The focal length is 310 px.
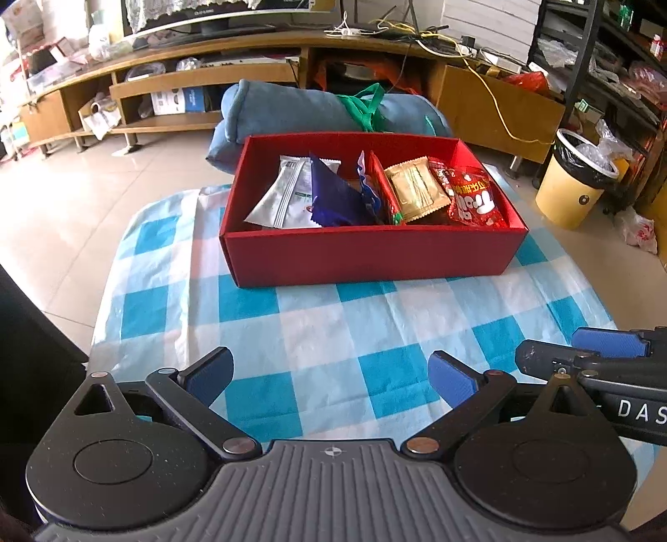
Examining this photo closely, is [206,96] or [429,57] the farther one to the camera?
[206,96]

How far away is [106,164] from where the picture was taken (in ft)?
3.08

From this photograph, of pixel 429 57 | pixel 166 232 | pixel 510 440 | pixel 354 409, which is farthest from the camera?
pixel 429 57

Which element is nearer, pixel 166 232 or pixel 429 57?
pixel 166 232

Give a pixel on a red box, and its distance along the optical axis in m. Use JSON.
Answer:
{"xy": [371, 254], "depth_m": 0.270}

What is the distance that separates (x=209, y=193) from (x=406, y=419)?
1.158ft

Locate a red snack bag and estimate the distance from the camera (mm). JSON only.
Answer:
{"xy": [475, 200], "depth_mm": 288}

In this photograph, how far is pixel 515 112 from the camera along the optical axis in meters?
0.72

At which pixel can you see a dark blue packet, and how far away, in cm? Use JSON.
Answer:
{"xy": [334, 200], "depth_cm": 26.4}

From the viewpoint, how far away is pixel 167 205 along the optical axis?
0.36 m

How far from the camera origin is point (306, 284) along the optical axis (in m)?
0.29

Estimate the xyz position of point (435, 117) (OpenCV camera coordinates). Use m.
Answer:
(0.170, -0.272, 0.448)

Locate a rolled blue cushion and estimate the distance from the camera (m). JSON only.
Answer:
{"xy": [292, 109], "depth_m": 0.378}

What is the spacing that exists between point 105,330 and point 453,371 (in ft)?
1.04

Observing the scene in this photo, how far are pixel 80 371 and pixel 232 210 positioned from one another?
1.142ft

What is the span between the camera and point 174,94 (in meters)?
0.85

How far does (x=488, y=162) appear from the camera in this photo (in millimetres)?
1038

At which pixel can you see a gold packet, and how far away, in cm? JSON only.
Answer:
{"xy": [417, 188], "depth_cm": 29.3}

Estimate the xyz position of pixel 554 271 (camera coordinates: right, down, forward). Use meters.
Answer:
(0.281, -0.013, 0.324)

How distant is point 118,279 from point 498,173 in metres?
0.57

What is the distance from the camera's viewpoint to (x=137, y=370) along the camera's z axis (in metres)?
0.23

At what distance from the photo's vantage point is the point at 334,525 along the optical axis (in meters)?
0.04

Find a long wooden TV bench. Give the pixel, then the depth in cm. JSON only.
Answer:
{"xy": [250, 67], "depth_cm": 71.2}
